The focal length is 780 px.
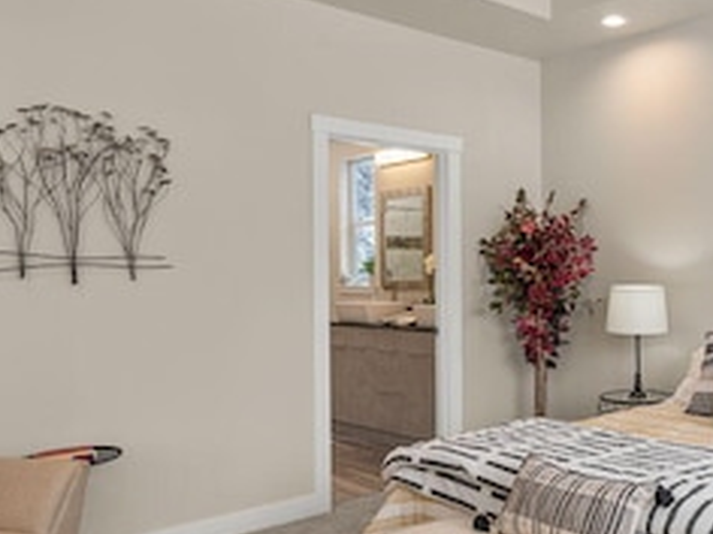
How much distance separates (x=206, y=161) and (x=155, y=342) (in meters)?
0.91

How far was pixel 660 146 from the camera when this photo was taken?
175 inches

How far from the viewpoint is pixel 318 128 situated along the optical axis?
444 centimetres

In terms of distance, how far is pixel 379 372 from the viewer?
246 inches

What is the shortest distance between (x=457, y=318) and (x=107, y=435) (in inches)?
81.5

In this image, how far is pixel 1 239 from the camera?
372 centimetres

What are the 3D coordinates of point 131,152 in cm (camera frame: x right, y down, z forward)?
(-96, -53, 398)

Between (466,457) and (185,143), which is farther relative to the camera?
(185,143)

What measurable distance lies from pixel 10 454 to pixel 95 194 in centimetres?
115

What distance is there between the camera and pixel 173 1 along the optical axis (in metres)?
4.06

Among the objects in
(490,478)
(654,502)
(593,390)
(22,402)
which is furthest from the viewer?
(593,390)

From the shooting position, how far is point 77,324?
3.87 m

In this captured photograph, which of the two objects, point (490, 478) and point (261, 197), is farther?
point (261, 197)

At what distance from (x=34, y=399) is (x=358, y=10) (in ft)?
8.31

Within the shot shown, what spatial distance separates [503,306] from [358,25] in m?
1.94

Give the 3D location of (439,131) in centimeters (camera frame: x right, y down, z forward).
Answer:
(56, -85, 488)

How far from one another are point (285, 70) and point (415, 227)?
8.30 feet

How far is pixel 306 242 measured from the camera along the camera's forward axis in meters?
4.43

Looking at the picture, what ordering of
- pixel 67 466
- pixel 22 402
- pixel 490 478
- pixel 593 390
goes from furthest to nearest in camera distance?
1. pixel 593 390
2. pixel 22 402
3. pixel 67 466
4. pixel 490 478

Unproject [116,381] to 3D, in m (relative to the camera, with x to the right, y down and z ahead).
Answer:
(-1.02, 0.52, 3.95)

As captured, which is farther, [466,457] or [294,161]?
[294,161]

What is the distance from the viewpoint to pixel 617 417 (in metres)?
3.46

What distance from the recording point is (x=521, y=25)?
4545 mm
